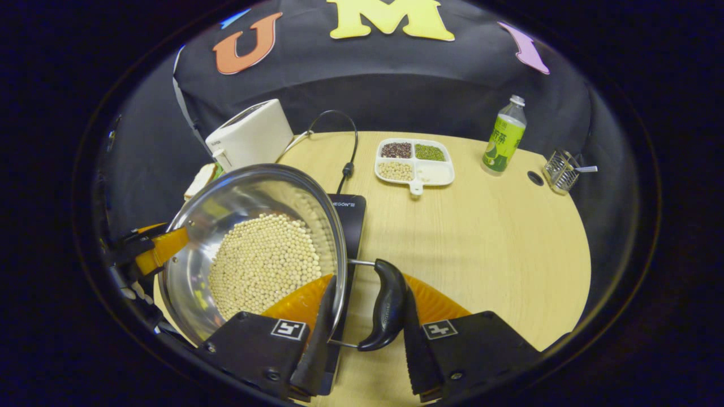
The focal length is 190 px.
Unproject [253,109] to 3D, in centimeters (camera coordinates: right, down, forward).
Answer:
(-28.2, -28.7, 34.3)

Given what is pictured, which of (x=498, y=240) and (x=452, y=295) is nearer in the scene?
(x=452, y=295)

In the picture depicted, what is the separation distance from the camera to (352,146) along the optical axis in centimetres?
43.6

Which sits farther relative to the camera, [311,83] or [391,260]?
[311,83]

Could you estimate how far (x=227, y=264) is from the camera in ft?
0.62

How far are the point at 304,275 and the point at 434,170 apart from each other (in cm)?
30.7

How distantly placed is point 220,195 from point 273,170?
103mm

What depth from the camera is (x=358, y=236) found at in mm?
221

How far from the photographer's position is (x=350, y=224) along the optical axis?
23.3 centimetres

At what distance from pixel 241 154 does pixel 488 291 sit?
52.0 centimetres

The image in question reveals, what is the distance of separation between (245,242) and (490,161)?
1.587ft

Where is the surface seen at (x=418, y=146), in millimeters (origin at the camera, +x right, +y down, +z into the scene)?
(131, -165, 395)

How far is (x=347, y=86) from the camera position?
42.9 cm

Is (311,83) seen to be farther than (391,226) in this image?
Yes

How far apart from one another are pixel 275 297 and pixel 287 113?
606 mm

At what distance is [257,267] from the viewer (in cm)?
18.6

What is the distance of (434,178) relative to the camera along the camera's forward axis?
0.32 metres

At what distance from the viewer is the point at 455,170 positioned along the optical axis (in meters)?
0.35

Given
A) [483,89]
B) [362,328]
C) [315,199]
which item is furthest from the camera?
[483,89]

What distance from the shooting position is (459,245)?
250mm

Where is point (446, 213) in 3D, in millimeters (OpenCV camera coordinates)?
(143, 11, 290)

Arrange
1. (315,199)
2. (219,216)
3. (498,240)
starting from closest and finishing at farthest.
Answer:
(315,199)
(219,216)
(498,240)

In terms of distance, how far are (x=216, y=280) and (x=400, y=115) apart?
637 millimetres
